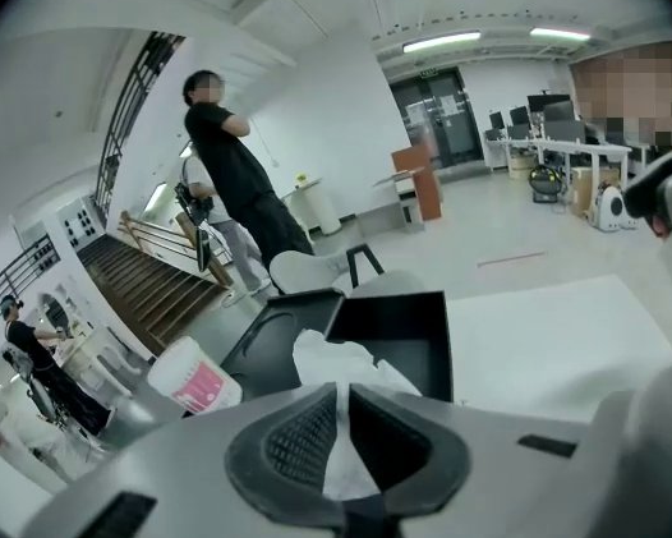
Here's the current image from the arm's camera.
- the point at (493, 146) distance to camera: 3.49 m.
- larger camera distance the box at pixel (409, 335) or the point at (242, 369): The box at pixel (409, 335).
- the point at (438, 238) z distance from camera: 2.09 m.
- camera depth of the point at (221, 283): 2.78 m.
